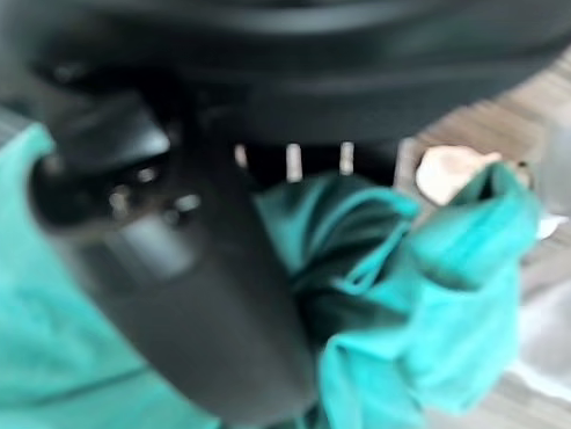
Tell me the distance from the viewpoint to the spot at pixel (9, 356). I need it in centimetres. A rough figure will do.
It's 9 cm away.
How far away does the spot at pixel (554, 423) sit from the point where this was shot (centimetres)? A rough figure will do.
Roughly 66 cm from the viewpoint.
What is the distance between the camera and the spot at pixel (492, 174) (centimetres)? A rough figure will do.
9 cm from the camera.
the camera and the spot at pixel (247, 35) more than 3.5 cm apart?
Yes.
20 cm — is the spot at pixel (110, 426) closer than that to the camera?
Yes.
